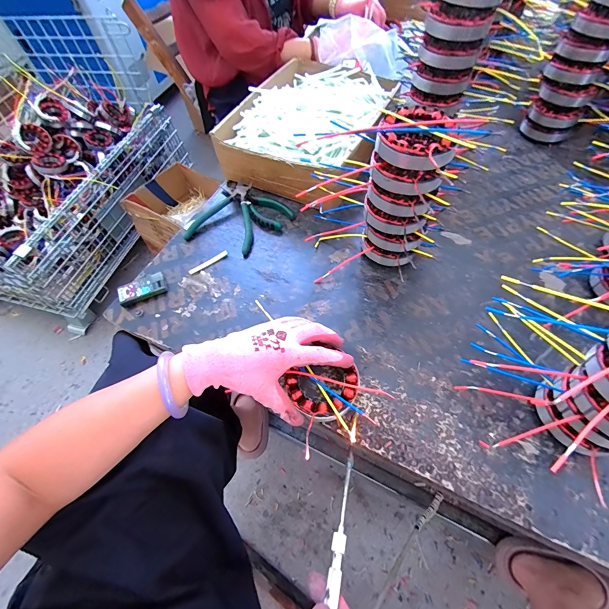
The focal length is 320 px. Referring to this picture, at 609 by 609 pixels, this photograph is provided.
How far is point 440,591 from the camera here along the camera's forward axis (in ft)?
2.278

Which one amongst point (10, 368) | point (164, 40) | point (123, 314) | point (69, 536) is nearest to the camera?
point (69, 536)

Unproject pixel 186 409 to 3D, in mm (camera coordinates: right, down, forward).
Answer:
(-128, 114, 342)

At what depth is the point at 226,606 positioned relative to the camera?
36.3cm

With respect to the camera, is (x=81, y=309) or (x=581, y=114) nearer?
(x=581, y=114)

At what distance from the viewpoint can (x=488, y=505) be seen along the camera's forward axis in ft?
1.053

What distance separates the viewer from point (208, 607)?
1.142ft

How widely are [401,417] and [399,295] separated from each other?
6.85 inches

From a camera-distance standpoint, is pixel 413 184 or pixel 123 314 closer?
pixel 413 184

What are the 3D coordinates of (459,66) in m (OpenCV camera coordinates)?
(0.227, -0.349, 0.462)

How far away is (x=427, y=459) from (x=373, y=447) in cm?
5.9

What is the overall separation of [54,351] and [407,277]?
1.210m

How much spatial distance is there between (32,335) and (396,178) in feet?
4.453

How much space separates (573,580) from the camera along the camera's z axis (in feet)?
1.690

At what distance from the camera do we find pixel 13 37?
47.91 inches

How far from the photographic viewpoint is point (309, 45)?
0.762m

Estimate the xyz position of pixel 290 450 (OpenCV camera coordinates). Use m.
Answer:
(-0.038, 0.401, 0.865)

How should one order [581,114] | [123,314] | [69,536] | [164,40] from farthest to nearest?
[164,40] > [581,114] > [123,314] > [69,536]

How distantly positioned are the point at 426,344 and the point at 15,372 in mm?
1329

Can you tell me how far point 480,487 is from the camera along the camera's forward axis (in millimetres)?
329

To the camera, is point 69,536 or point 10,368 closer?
point 69,536

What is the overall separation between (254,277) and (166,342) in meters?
0.155

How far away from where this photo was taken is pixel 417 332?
0.425 metres
